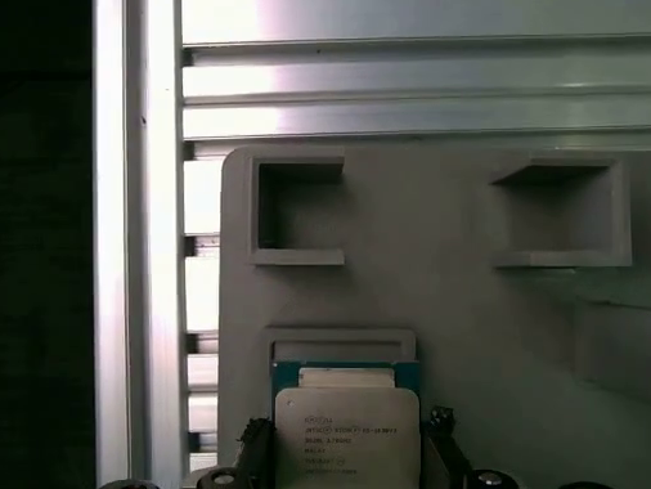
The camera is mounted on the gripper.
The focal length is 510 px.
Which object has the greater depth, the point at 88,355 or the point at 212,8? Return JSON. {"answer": "point at 88,355"}
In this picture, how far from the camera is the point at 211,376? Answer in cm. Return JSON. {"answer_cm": 20.7}
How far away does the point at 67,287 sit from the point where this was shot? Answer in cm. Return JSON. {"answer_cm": 103.6}
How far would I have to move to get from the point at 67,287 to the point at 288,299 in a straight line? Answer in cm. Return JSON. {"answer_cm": 98.3}
